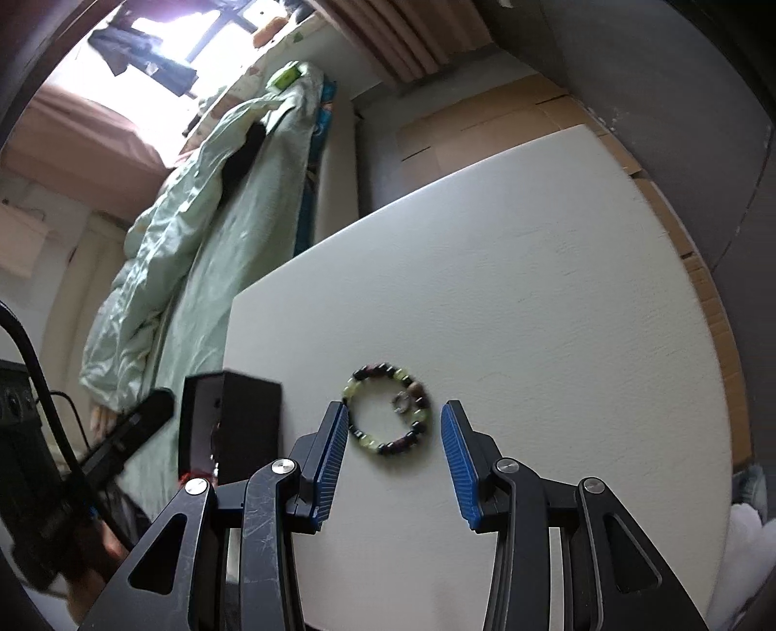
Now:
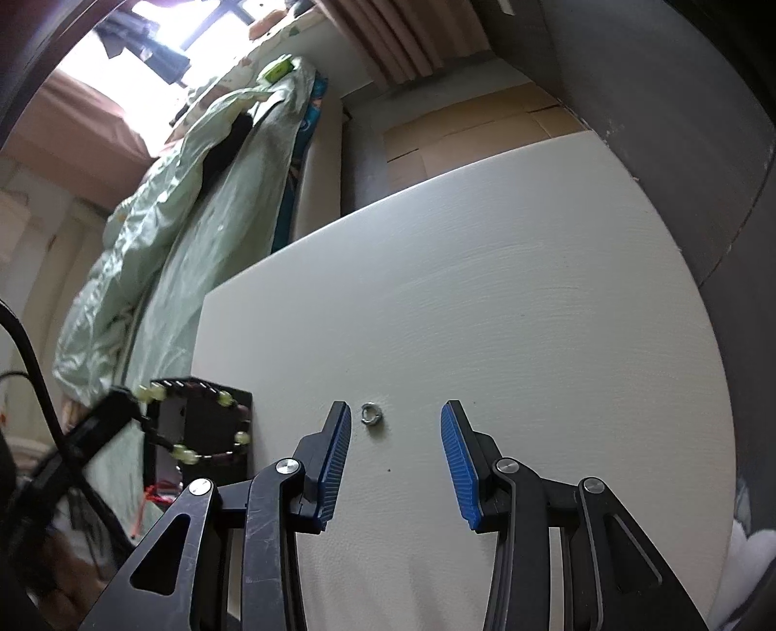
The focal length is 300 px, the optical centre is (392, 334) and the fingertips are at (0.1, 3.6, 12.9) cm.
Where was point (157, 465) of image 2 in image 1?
[191, 455]
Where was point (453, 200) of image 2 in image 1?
[461, 198]
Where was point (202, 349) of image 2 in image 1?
[232, 348]
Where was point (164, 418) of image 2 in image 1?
[198, 412]
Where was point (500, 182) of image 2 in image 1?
[504, 179]
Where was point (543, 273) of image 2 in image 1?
[545, 264]
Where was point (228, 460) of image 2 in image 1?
[260, 447]
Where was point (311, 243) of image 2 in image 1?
[330, 246]
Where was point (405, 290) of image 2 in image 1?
[418, 284]
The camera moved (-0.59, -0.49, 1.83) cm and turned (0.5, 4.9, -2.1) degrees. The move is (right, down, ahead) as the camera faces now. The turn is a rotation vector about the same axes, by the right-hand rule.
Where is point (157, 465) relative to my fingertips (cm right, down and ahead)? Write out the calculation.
Match in image 1: (191, 455)
Lens distortion: too large to triangulate
Depth by eye ≈ 19.9 cm
Right of the camera ≈ -22.5 cm
Down from the camera ≈ 12.5 cm
From the fingertips = (right, down, depth) − fingertips = (-22.5, 12.5, 19.9) − (0.1, 3.6, 12.9) = (-22.6, 8.9, 7.0) cm
If I closed now, would that point be between the fingertips? no
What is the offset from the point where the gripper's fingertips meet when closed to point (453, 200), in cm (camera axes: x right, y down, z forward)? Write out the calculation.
Match in image 1: (461, 198)
Lens distortion: too large to triangulate
Depth by eye ≈ 18.4 cm
Right of the camera ≈ 4.1 cm
Down from the camera ≈ -9.0 cm
From the fingertips = (right, down, depth) − fingertips = (4.1, -9.0, 18.4) − (0.1, 3.6, 12.9) = (4.0, -12.6, 5.5) cm
If I closed now, would that point be between the fingertips? no
